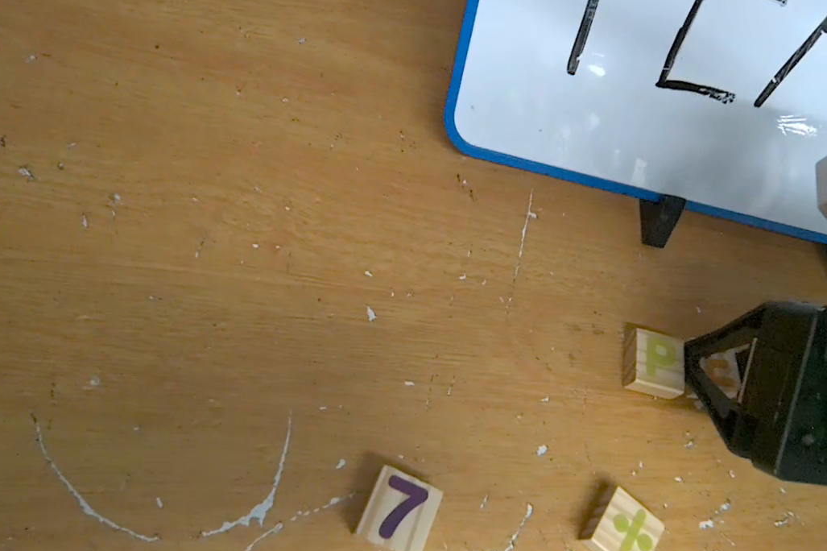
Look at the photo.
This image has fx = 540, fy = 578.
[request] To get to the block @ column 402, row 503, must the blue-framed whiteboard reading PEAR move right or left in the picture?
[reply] left
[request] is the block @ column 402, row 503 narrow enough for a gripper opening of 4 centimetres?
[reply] yes
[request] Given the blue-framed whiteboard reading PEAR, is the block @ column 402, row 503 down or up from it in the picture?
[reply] down
